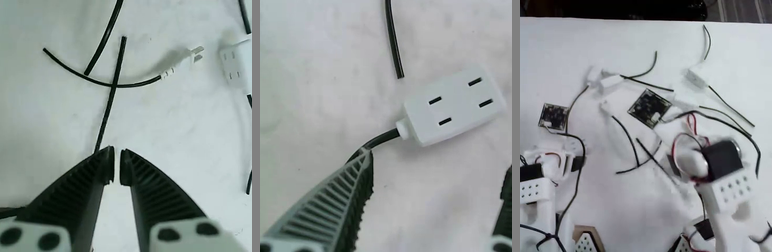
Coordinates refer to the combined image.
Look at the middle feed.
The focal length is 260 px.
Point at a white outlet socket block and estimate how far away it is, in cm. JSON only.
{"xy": [454, 106], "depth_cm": 13.1}
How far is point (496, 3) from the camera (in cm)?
14.6
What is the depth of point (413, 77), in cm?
15.3
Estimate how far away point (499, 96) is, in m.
0.126
